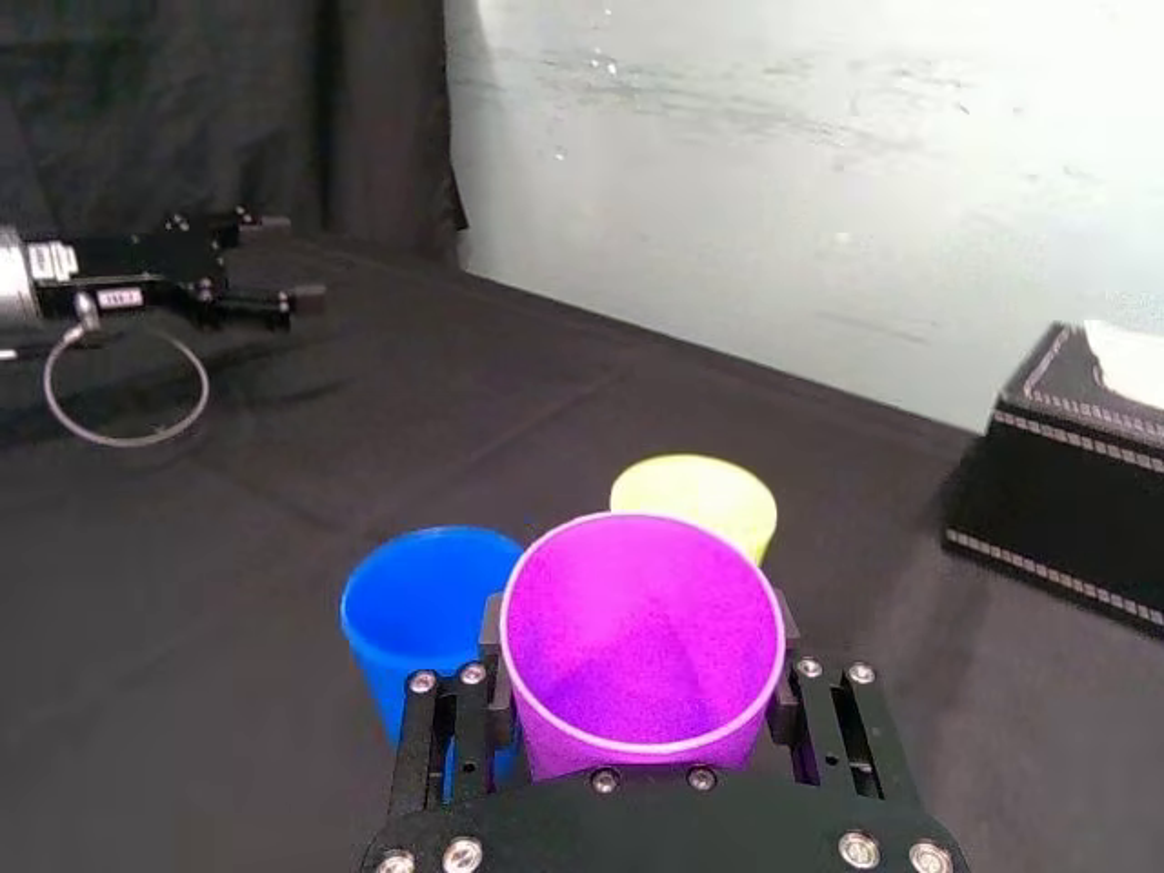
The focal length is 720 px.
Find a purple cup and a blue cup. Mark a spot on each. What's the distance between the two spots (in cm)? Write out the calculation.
Purple cup: pixel (644, 628), depth ≈ 19.1 cm
Blue cup: pixel (419, 592), depth ≈ 26.3 cm
Difference in the image plane ≈ 7.7 cm
Depth difference = 26.3 - 19.1 = 7.2 cm
Distance = √(difference in the image plane² + depth difference²) = √(7.7² + 7.2²) = 10.5 cm
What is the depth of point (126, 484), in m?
0.417
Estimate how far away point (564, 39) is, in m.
0.882
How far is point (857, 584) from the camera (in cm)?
36.3
